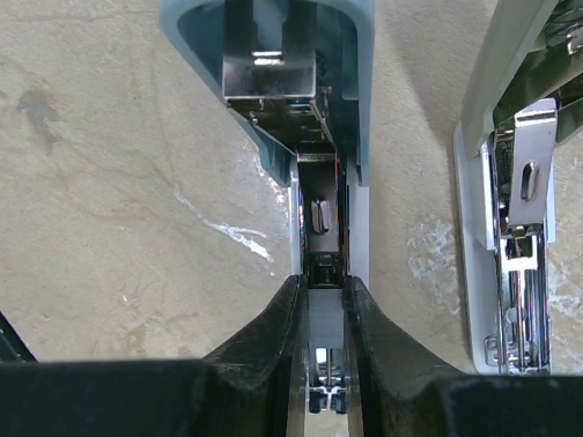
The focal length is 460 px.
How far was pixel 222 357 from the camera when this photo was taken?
0.081 metres

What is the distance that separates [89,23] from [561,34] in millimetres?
159

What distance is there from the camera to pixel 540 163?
4.61 inches

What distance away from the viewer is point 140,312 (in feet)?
0.656

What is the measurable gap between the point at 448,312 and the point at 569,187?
0.214 ft

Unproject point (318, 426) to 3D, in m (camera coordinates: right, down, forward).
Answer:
(0.012, 0.093, 0.200)

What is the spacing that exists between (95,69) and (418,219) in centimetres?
13.3

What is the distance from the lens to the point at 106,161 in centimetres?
18.5

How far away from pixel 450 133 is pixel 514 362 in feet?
0.274

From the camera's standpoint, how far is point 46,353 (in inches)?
8.41

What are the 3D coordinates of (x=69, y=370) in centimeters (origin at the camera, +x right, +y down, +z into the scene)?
(-1.7, 1.1, 3.5)

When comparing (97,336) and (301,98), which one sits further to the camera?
(97,336)

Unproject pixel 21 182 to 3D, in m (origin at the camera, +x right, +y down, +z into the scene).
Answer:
(-0.109, -0.015, 0.193)

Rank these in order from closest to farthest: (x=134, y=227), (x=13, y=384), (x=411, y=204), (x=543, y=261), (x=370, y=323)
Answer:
(x=13, y=384) < (x=370, y=323) < (x=543, y=261) < (x=411, y=204) < (x=134, y=227)

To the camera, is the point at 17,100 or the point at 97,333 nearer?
the point at 17,100

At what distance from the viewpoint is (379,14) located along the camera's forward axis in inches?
6.08

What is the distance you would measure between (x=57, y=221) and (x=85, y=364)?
0.179 metres

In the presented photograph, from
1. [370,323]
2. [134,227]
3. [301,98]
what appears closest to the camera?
[301,98]

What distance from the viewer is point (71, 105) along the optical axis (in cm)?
18.1

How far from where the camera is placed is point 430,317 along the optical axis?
178 mm

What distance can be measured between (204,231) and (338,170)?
7.7 centimetres

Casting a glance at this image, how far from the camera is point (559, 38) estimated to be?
0.238 ft
